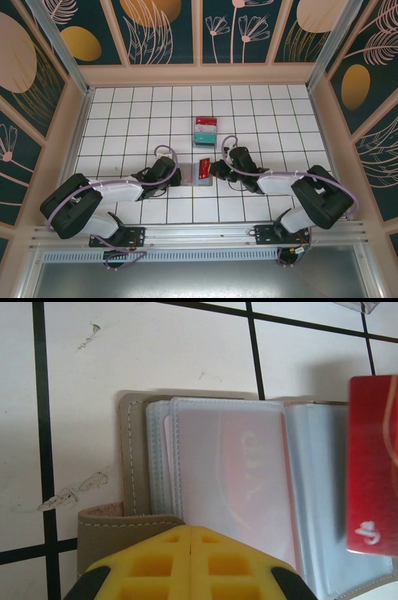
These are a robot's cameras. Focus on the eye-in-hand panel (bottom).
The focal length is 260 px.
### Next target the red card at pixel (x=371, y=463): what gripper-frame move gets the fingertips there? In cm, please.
8.4 to the right / 1.2 up / 3.4 forward

